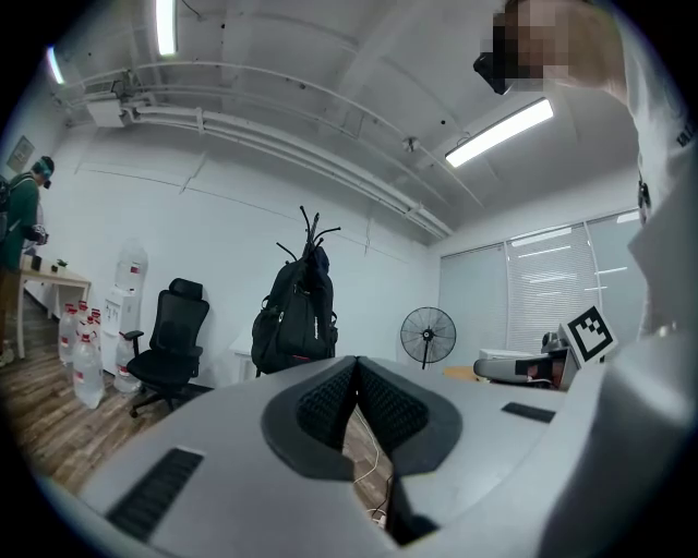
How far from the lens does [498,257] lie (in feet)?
5.83

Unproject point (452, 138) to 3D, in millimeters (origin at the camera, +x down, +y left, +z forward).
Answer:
(-1863, -1335, 1599)

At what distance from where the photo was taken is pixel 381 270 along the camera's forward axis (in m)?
2.35

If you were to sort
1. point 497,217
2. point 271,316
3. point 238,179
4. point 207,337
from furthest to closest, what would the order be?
1. point 497,217
2. point 238,179
3. point 207,337
4. point 271,316

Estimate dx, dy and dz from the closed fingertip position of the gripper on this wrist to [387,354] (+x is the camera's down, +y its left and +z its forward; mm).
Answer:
(1054, -507, 2107)

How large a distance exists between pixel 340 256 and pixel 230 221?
135.6 centimetres

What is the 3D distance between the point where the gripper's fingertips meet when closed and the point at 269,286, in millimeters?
1772

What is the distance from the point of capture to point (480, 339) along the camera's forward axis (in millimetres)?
1777

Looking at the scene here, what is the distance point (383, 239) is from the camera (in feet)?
8.05

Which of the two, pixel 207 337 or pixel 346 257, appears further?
pixel 346 257

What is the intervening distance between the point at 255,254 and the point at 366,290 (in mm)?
1431

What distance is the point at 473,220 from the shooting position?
2186mm

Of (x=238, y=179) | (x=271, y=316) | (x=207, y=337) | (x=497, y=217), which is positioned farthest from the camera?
(x=497, y=217)

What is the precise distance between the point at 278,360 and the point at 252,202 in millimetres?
1842

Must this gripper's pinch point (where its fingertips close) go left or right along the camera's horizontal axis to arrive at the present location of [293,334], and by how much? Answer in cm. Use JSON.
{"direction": "left", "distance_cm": 23.0}

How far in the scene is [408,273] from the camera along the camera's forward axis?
260.1cm

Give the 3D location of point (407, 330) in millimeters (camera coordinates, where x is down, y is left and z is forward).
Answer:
(730, -765, 2152)

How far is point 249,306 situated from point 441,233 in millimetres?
2943

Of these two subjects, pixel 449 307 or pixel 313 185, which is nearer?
pixel 313 185

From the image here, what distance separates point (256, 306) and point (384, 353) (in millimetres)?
1763

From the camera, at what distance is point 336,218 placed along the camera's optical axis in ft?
6.98

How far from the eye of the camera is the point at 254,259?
1597 mm

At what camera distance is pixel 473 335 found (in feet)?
6.16

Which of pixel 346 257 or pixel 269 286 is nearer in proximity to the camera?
pixel 269 286

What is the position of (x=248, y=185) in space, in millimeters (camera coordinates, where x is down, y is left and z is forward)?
(-1103, 1236, 1620)

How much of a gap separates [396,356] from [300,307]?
2115 millimetres

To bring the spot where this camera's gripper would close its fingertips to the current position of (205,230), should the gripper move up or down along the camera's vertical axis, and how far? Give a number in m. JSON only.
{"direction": "up", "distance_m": 0.558}
